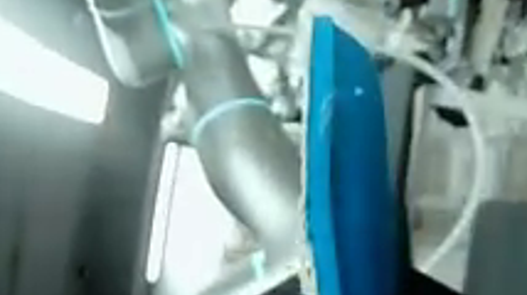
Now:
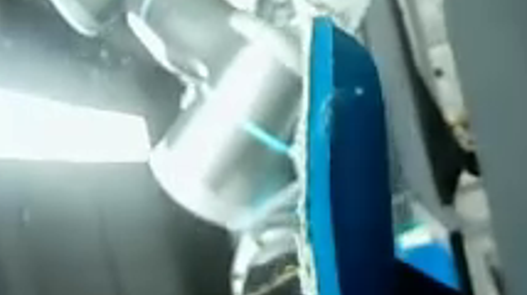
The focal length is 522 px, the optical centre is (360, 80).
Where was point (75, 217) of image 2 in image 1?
[7, 149]
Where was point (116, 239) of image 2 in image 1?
[37, 184]
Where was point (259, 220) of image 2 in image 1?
out of view
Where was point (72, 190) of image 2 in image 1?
[14, 123]
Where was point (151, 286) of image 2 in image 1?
[51, 239]
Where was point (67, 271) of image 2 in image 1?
out of view
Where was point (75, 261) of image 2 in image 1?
out of view
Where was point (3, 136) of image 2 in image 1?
out of view
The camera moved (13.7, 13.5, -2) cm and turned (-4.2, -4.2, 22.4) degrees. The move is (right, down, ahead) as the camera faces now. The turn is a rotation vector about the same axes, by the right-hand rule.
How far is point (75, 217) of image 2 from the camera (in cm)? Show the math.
Same point in image 1: (7, 149)
Lens distortion: too large to triangulate
Depth by eye ~ 332.0 cm
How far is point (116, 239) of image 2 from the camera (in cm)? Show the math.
Same point in image 1: (37, 184)
Lens distortion: too large to triangulate
Depth by eye ~ 384.4 cm
